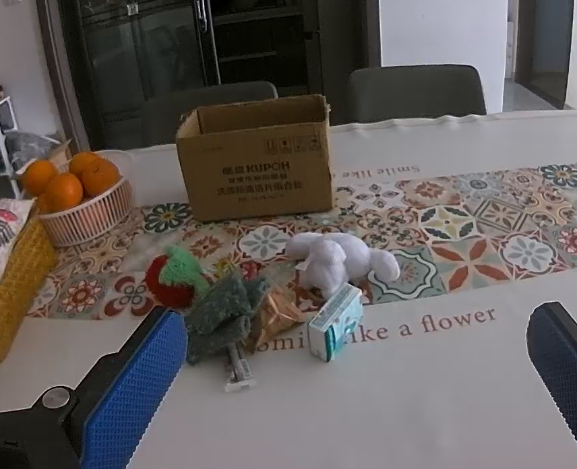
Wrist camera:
The photo places pixel (558, 70) at a depth of 2765 mm.
Between the red plush strawberry near (172, 281) and the small teal carton near (332, 324), the distance is 202 mm.
The estimated distance from the white plush animal near (339, 260) to the dark green knitted toy near (222, 317) is 149 mm.
Of the gold wrapper near (275, 313) and pixel (134, 396), the camera is farther from the gold wrapper near (275, 313).
The distance from the camera to the open cardboard box near (257, 158) comes out to 603 mm.
The estimated depth of the white plush animal near (339, 260) from the camera is 476 mm.
From the look of it, the red plush strawberry near (172, 281) is 486 mm from the camera.
